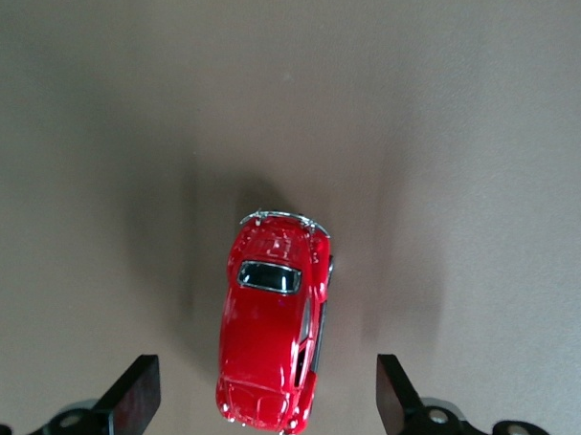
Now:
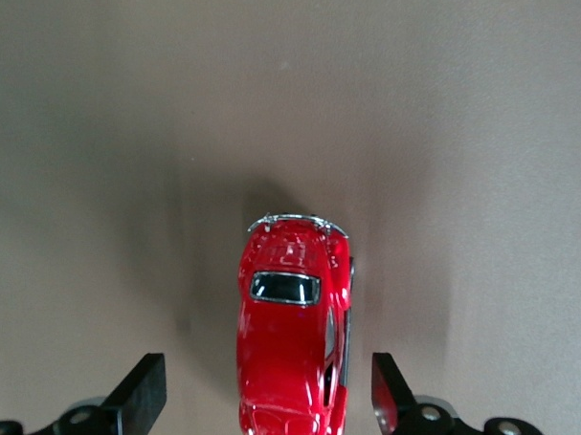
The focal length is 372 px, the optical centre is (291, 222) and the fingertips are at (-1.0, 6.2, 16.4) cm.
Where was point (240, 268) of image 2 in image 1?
[230, 256]
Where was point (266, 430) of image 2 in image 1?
[240, 408]
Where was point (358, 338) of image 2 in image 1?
[331, 330]
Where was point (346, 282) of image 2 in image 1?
[324, 277]
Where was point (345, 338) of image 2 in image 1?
[319, 328]
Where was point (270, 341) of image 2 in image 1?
[251, 324]
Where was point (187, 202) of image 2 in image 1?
[186, 193]
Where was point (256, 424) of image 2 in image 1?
[232, 400]
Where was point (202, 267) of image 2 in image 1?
[195, 254]
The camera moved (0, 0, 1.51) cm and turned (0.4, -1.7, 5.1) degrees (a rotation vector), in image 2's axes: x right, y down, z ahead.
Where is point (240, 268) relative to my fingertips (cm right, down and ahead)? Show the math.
Same point in image 1: (230, 256)
Lens distortion: small
With the camera's turn undone = (230, 256) rotated by (-0.4, 1.7, -5.1) degrees = (245, 263)
Shift in x = 245 - 240 = 5 px, too small to triangulate
Depth by eye ≈ 14.6 cm
Right of the camera = (x - centre x) · depth / focal length = (240 - 291) · 14.6 / 372 = -2.0 cm
Down from the camera = (y - centre y) · depth / focal length = (268 - 222) · 14.6 / 372 = 1.8 cm
Offset = (right, down, depth) - fingertips = (-2.0, 1.8, 14.6) - (-1.0, 6.2, 16.4) = (-1.0, -4.4, -1.8) cm
Is that point where the fingertips would close? no
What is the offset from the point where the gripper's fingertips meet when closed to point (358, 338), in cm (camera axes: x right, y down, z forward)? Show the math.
Same point in image 1: (331, 330)
Lens distortion: small
With the camera's turn undone = (331, 330) rotated by (-0.4, 1.7, -5.1) degrees = (352, 329)
Shift in y = 329 - 338 = -9 px, too small to triangulate
Depth by eye ≈ 16.3 cm
Right of the camera = (x - centre x) · depth / focal length = (358 - 291) · 16.3 / 372 = 2.9 cm
Down from the camera = (y - centre y) · depth / focal length = (338 - 222) · 16.3 / 372 = 5.1 cm
Offset = (right, down, depth) - fingertips = (2.9, 5.1, 16.3) - (-1.0, 6.2, 16.4) = (3.9, -1.1, -0.1) cm
Is that point where the fingertips would close? maybe
